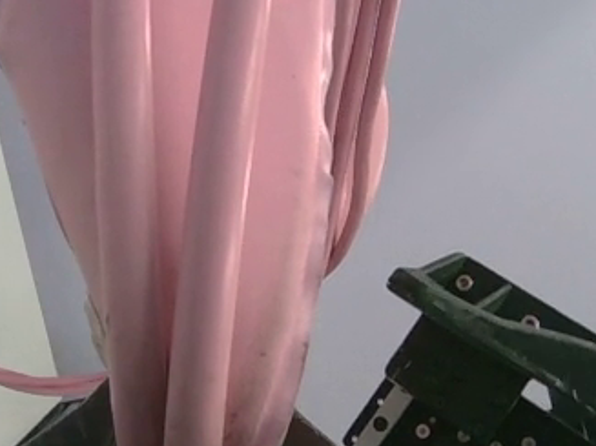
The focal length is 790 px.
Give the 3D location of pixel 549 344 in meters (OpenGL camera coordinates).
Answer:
(0.086, -0.043, -0.279)

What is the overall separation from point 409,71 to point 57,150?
837mm

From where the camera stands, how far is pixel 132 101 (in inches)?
3.03

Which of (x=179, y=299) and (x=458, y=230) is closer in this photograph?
(x=179, y=299)

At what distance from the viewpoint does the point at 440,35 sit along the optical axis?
891mm

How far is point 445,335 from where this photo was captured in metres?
0.323

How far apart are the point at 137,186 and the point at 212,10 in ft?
0.062

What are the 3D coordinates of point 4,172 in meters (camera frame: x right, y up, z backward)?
(-0.330, 0.057, -0.865)

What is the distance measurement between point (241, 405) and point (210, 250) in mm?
17

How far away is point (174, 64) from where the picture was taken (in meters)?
0.080

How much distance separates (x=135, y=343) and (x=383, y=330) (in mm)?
866

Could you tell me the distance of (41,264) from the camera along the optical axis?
2.998ft

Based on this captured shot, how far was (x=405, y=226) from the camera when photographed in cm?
92.1

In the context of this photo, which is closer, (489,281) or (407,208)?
(489,281)

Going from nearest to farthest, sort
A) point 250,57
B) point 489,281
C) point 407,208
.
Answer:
point 250,57, point 489,281, point 407,208

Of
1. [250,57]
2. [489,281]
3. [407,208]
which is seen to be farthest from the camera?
[407,208]

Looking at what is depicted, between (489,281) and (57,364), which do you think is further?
(57,364)

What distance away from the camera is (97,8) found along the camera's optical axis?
78mm

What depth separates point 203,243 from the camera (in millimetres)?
77

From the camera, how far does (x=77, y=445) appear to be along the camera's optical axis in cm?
9.0

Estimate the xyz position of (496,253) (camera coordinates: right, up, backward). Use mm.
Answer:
(226, -37, -932)
